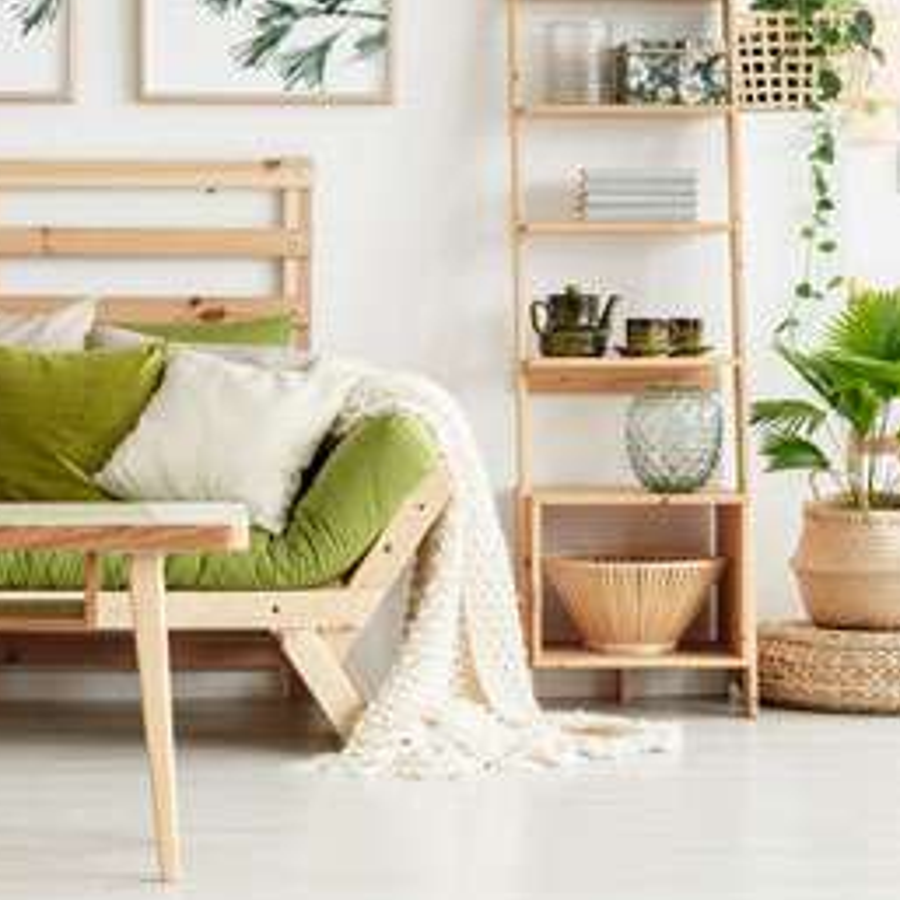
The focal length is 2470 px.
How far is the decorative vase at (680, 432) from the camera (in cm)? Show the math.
Edge pixels: (674, 383), (674, 495)
Real size ≈ 24.2 cm
Apparent size = 495 - 383 = 112 px
Distance from the camera = focal length * real size / apparent size = 2470 * 24.2 / 112 = 533.7 cm
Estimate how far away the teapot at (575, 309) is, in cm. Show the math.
Edge pixels: (532, 310), (617, 305)
Real size ≈ 18.6 cm
Apparent size = sqrt((617 - 532)^2 + (310 - 305)^2) = 85 px
Distance from the camera = focal length * real size / apparent size = 2470 * 18.6 / 85 = 540.5 cm
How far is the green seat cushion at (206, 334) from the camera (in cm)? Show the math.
Edge pixels: (95, 332), (293, 332)
Real size ≈ 43.0 cm
Apparent size = 293 - 95 = 198 px
Distance from the camera = focal length * real size / apparent size = 2470 * 43.0 / 198 = 536.4 cm
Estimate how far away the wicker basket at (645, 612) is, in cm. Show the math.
Edge pixels: (543, 567), (724, 567)
Real size ≈ 38.8 cm
Apparent size = 724 - 543 = 181 px
Distance from the camera = focal length * real size / apparent size = 2470 * 38.8 / 181 = 529.5 cm
